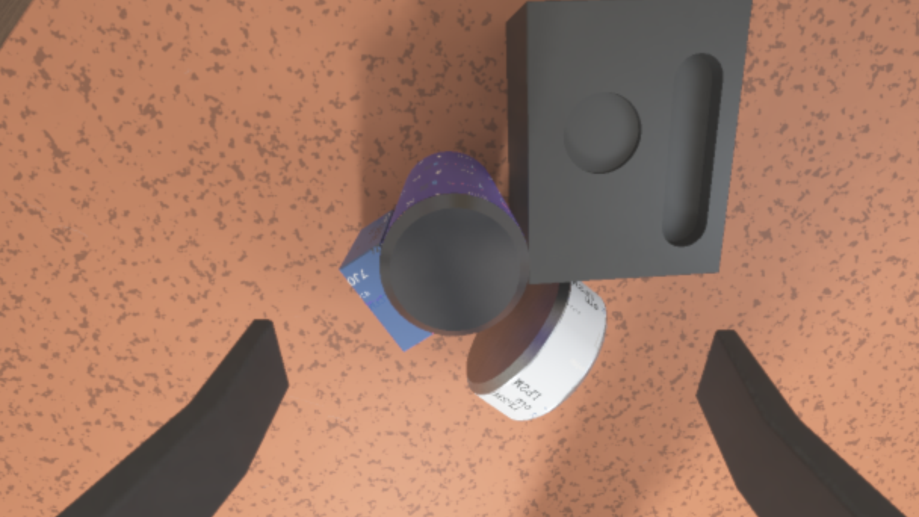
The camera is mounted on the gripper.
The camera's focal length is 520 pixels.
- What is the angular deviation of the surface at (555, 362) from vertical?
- ~77°
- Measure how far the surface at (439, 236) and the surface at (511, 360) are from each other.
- ~0.103 m
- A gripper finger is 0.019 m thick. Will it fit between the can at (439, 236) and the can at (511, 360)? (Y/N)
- Y
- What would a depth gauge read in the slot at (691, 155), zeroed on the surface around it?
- ~0.010 m
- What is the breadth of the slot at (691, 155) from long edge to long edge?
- ~0.022 m
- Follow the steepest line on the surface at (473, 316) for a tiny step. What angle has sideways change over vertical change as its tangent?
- ~90°
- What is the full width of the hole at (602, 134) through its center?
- ~0.035 m
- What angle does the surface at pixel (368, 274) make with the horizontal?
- ~0°
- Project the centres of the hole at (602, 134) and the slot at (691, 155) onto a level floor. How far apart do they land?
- ~0.043 m
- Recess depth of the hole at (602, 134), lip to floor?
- ~0.004 m
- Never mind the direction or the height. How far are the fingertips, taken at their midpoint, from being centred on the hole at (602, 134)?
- ~0.073 m
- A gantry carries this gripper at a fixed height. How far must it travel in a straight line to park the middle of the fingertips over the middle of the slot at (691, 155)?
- ~0.106 m
